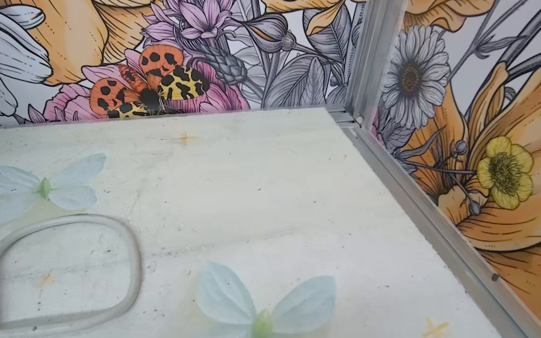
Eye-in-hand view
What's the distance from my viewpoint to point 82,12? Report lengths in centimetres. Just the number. 37.4
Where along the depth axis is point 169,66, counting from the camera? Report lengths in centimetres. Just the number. 43.5
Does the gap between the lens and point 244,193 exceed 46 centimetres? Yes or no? No.
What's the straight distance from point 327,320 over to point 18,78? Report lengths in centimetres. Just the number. 43.6
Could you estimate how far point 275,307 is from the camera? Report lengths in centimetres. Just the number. 23.6
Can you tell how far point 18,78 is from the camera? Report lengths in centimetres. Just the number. 39.3
